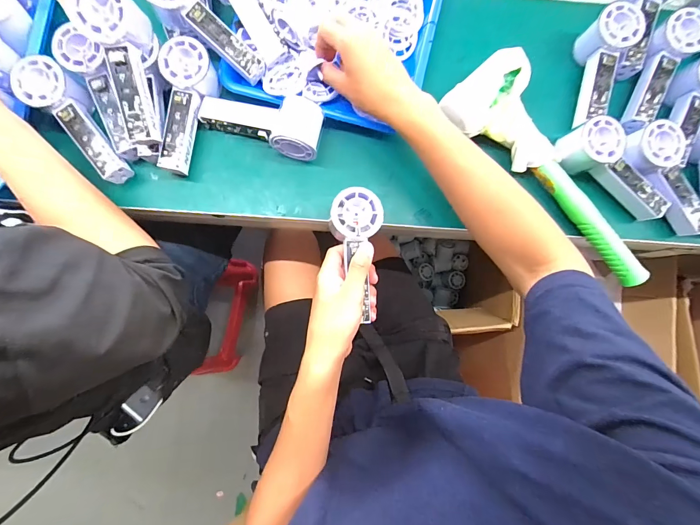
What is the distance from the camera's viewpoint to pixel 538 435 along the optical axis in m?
0.237

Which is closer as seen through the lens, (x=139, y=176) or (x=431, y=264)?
(x=139, y=176)

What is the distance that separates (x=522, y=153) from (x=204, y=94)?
407mm

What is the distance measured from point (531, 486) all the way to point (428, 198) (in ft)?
1.021

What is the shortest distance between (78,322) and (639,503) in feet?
1.247

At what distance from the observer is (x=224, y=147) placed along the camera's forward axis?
0.433 meters

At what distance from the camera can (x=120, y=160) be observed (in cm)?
40.7

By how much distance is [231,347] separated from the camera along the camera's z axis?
1.008 metres

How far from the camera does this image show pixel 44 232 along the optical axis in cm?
28.0

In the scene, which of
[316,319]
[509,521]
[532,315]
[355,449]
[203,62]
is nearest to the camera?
[509,521]

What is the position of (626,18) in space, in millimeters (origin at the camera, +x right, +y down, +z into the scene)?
(351, -310, 417)

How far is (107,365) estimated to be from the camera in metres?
0.297

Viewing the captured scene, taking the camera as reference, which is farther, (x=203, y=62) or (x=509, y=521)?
(x=203, y=62)

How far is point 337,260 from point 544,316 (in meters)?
0.214

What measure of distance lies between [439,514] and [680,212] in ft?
1.526

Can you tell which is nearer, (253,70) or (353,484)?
(353,484)

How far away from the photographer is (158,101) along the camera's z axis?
40.9 cm

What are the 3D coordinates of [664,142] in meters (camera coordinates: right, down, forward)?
(0.385, -0.147, 0.403)

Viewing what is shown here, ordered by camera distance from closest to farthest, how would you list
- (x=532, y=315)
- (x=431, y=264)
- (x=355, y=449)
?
1. (x=532, y=315)
2. (x=355, y=449)
3. (x=431, y=264)

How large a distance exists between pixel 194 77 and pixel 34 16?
0.231 meters

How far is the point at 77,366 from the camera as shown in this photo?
10.41 inches

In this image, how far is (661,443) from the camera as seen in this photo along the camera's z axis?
187 millimetres

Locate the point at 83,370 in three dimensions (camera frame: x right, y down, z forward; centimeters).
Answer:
(-22.0, 8.9, 27.7)
